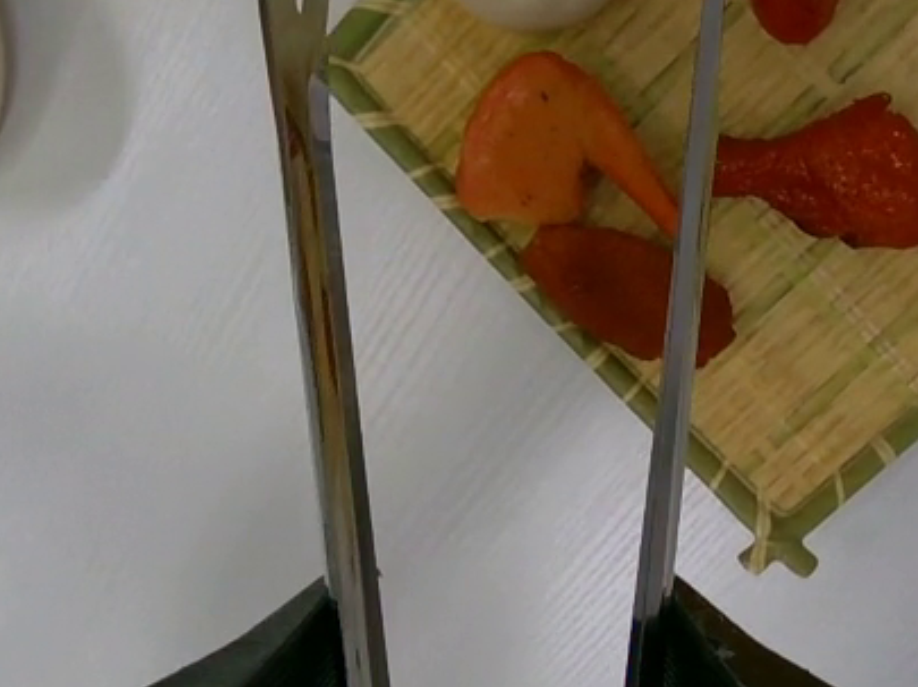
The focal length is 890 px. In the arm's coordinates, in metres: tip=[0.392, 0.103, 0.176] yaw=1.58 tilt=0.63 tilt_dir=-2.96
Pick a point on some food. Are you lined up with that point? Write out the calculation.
Food: at (860, 180)
Spot straight below the gripper: (558, 406)
Error right in the image ≈ 0.082 m
Error up in the image ≈ 0.071 m
Image right, in the arm's axes = (cos(yaw), sin(yaw)) = (cos(1.58), sin(1.58)) = (-0.009, 1.000)
Image up, in the arm's axes = (-sin(yaw), cos(yaw)) = (-1.000, -0.009)
Move = error right × image right + error up × image up = 0.082 × (-0.009, 1.000) + 0.071 × (-1.000, -0.009) = (-0.072, 0.081) m
Goal = tip + move = (0.392, 0.103) + (-0.072, 0.081) = (0.320, 0.184) m
Distance to move = √((-0.072)² + 0.081²) = 0.108 m
Lined up (within 0.02 m)? 0.108 ≥ 0.02, so no
